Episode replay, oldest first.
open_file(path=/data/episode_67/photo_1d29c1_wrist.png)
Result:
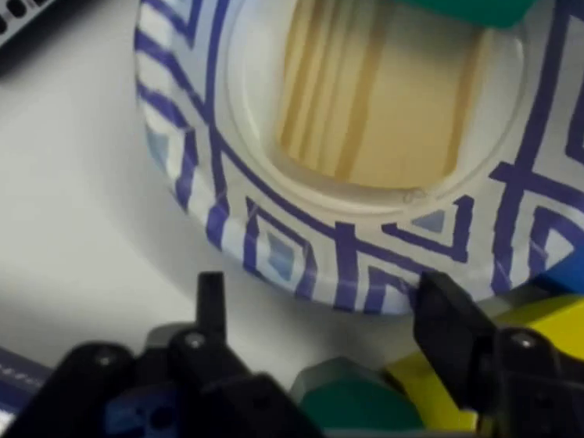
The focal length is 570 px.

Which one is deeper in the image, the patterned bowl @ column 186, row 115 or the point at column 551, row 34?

The point at column 551, row 34 is more distant.

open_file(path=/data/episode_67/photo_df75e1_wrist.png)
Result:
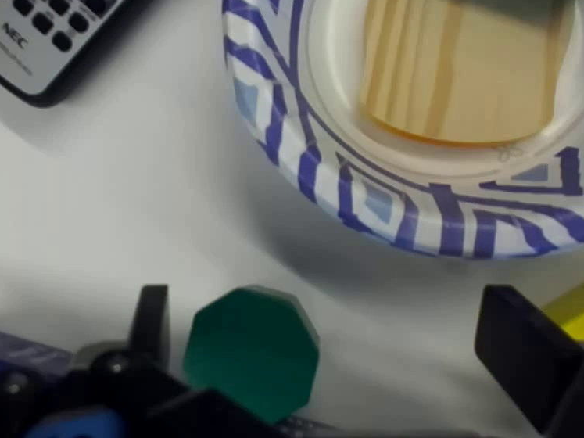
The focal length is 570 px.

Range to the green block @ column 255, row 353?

It's roughly 17.0 cm from the lens.

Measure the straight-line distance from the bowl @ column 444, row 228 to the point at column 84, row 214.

About 12.7 cm apart.

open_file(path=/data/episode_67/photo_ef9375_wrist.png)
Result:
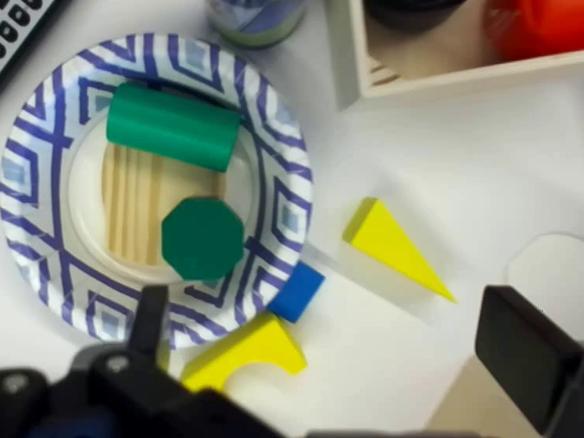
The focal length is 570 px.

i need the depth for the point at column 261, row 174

About 28.7 cm from the camera.

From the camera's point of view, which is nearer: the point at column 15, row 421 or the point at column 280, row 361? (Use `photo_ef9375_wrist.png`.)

The point at column 15, row 421 is closer to the camera.

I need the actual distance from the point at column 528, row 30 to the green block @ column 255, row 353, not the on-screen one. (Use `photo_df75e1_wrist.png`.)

Around 13.9 cm, point to point.

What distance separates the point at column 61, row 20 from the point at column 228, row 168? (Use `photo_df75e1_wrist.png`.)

7.9 cm or so.

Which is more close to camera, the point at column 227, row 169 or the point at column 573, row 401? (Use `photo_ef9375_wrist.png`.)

That would be the point at column 573, row 401.

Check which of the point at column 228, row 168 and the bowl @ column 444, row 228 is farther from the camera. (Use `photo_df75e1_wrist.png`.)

The point at column 228, row 168 is more distant.

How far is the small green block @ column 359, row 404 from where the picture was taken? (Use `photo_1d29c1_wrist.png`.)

Somewhere near 16.7 cm.

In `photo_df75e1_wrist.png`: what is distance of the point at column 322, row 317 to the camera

Its depth is about 20.4 cm.

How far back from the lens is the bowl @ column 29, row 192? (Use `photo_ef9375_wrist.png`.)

Estimated at 27.6 cm.

